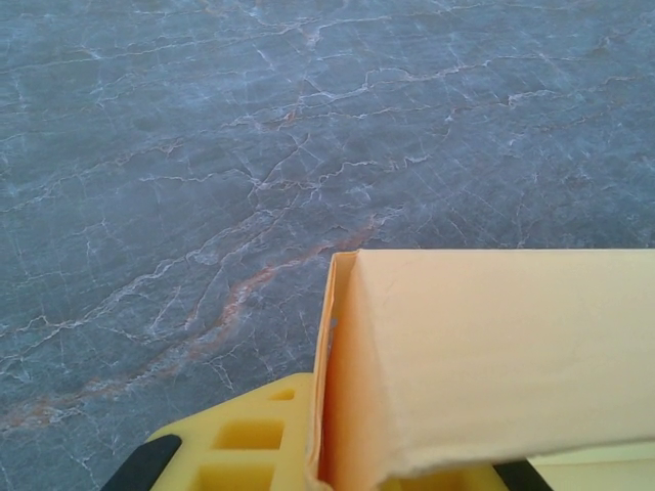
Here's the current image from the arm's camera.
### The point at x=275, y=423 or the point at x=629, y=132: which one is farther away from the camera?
the point at x=629, y=132

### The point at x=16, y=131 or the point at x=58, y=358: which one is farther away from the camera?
the point at x=16, y=131

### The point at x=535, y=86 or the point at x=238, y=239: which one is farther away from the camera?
the point at x=535, y=86

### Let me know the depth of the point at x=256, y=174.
0.205m

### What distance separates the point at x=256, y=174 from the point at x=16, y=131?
0.126m

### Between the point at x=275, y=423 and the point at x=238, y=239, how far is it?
0.121m

